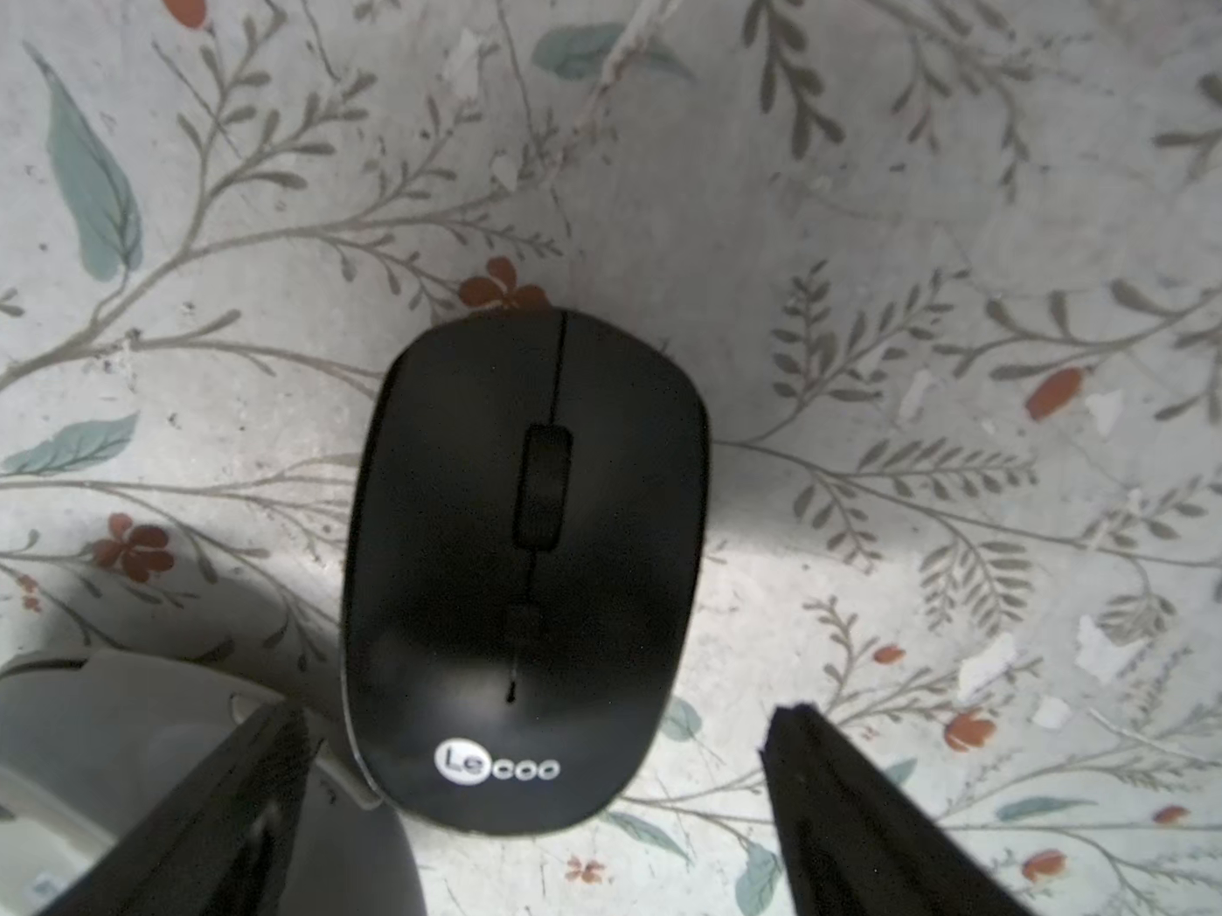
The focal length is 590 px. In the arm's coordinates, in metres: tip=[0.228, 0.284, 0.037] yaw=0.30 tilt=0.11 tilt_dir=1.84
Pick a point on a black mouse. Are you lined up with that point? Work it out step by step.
Black mouse: pixel (525, 556)
Spot straight below the gripper: (545, 734)
Gap right in the picture ≈ -0.003 m
Gap up in the picture ≈ 0.028 m
Picture right, in the arm's axes = (cos(yaw), sin(yaw)) = (cos(0.30), sin(0.30)) = (0.955, 0.296)
Picture up, in the arm's axes = (-sin(yaw), cos(yaw)) = (-0.296, 0.955)
Move = gap right × picture right + gap up × picture up = -0.003 × (0.955, 0.296) + 0.028 × (-0.296, 0.955) = (-0.011, 0.026) m
Goal = tip + move = (0.228, 0.284) + (-0.011, 0.026) = (0.217, 0.310) m
Distance to move = √((-0.011)² + 0.026²) = 0.028 m
Lined up (within 0.02 m)? 0.028 ≥ 0.02, so no
